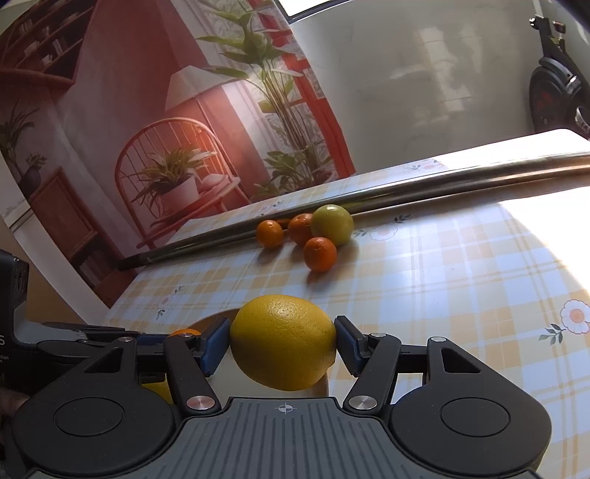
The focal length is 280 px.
For the orange near column 320, row 253, the width is 3.4 cm.
The yellow fruit near column 281, row 338 is approximately 4.9 cm in width.
The range from the camera to the tangerine near column 299, row 227 is 32.7 cm.
